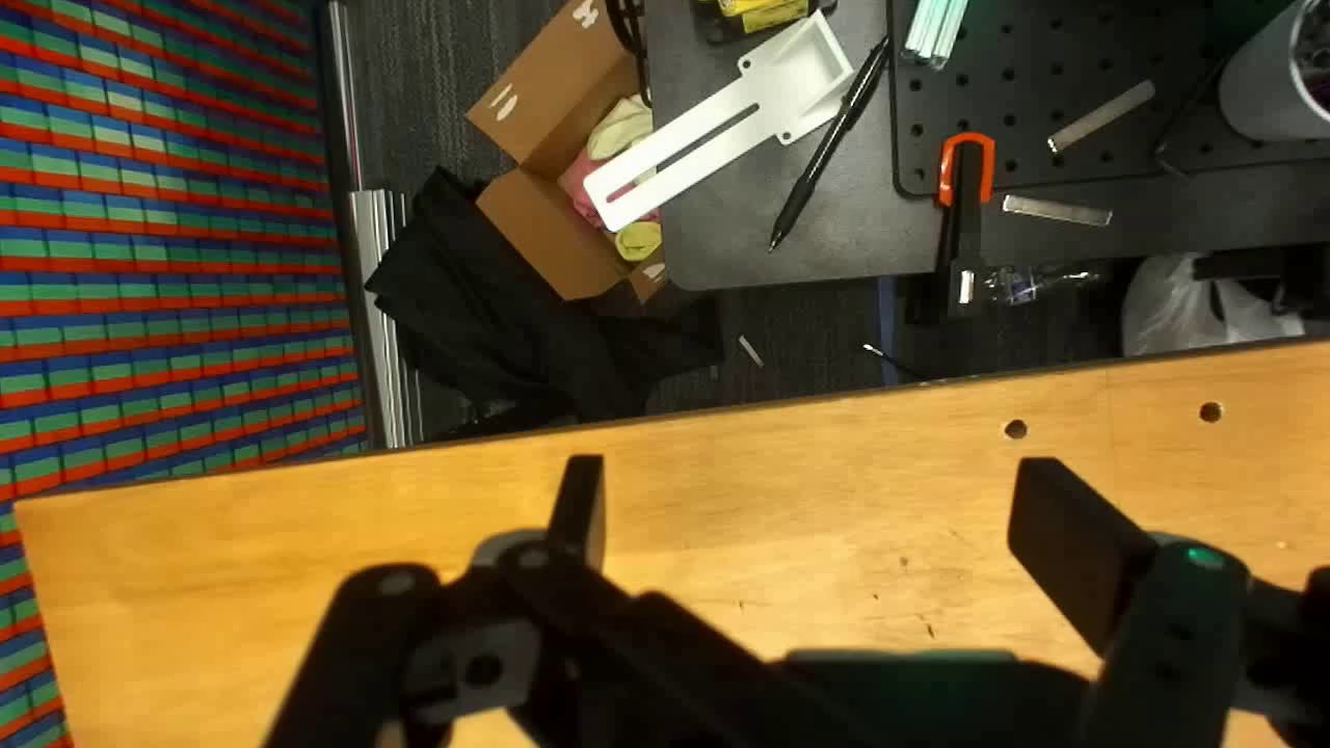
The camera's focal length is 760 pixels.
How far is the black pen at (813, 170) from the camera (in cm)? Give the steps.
Actual span ~ 13.6 cm
Edges: (768, 249), (887, 44)
Span in the image = sqrt((887 - 768)**2 + (249 - 44)**2) = 237 px
Distance = focal length * actual span / span in the image = 760 * 13.6 / 237 = 43.6 cm
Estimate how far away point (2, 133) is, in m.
0.747
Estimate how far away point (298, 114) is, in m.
1.234
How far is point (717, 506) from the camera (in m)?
0.377
